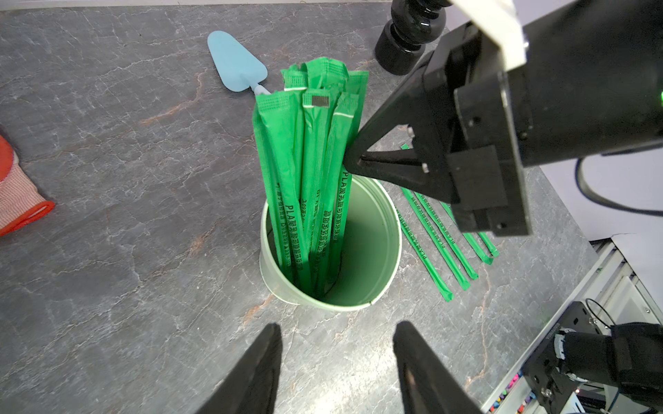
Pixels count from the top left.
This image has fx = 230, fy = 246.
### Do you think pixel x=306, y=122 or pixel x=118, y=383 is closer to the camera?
pixel x=306, y=122

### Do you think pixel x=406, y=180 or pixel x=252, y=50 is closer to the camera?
pixel x=406, y=180

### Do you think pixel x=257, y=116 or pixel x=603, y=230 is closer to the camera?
pixel x=257, y=116

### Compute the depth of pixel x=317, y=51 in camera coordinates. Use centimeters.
43.7

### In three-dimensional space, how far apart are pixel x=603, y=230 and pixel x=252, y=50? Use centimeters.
81.2

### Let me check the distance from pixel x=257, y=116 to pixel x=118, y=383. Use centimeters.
27.4

